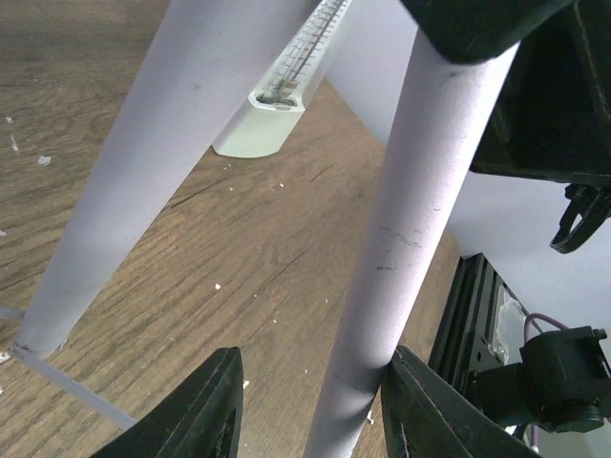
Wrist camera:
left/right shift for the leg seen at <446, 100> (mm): 21 right
